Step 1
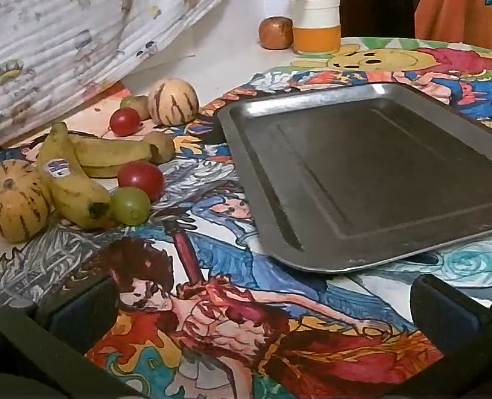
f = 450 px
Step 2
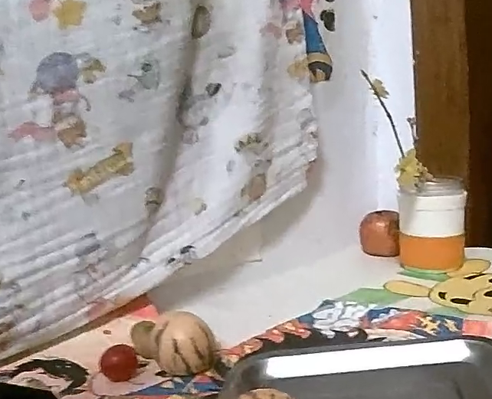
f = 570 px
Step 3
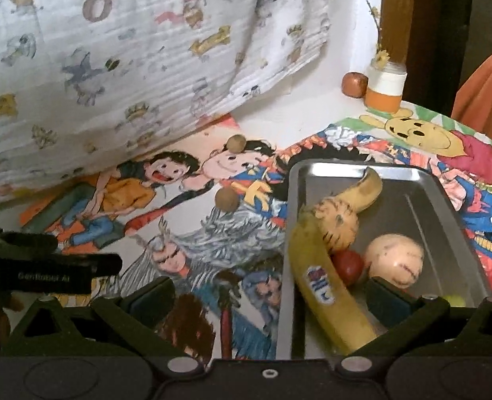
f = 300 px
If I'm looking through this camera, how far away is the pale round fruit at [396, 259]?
21.1 centimeters.
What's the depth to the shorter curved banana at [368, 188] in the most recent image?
31.5 centimeters.
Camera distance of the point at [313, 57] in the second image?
70.4 centimeters.
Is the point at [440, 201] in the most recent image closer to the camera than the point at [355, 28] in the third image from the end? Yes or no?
Yes.
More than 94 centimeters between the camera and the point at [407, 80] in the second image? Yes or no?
No.
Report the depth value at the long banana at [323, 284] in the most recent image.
21.4 centimeters.
